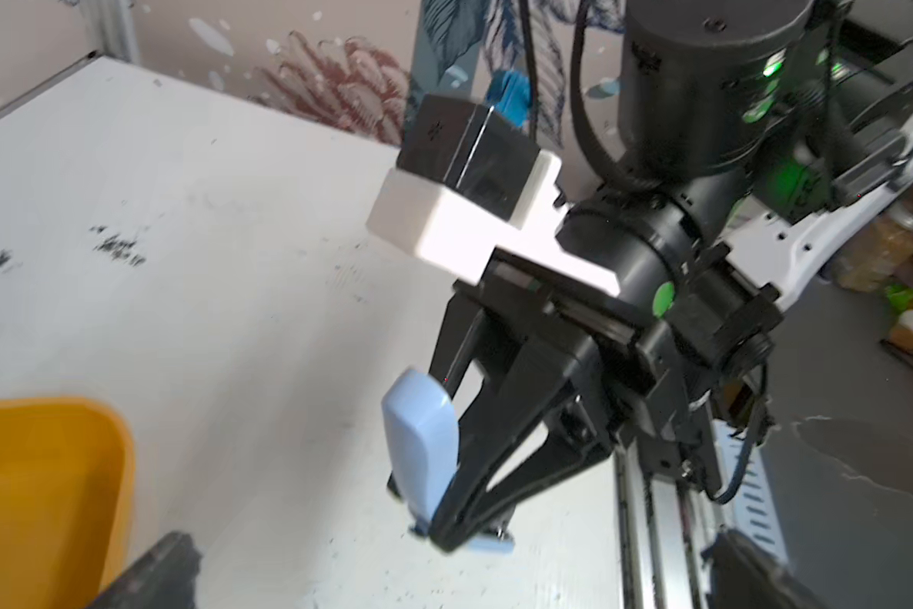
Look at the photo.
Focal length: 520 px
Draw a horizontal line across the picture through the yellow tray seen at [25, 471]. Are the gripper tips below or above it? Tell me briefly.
The gripper tips appear below the yellow tray seen at [25, 471] in the picture.
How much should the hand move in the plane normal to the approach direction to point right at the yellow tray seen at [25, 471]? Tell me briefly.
It's 11.0 inches left and 7.4 inches down.
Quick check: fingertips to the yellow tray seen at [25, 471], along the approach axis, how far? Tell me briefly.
Roughly 7.6 inches.
